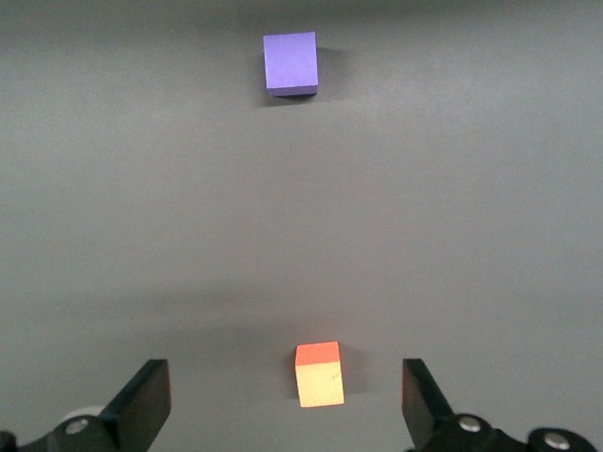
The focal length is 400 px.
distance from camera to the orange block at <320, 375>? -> 52.7cm
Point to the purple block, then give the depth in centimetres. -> <290, 62>, 47.1cm
